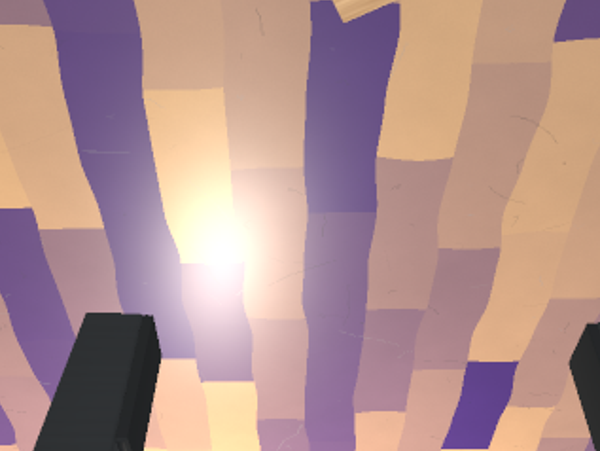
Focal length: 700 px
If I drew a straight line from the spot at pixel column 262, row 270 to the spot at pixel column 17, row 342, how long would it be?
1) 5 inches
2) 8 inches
1)
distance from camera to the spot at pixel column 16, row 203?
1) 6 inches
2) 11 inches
2)
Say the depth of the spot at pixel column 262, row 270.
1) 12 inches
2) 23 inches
1)
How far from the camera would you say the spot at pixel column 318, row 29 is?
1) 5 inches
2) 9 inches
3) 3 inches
2)
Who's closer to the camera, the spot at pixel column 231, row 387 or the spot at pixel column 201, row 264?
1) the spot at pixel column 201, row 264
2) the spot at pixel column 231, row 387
1)
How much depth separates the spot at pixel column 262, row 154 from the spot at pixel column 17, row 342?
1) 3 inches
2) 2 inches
1)
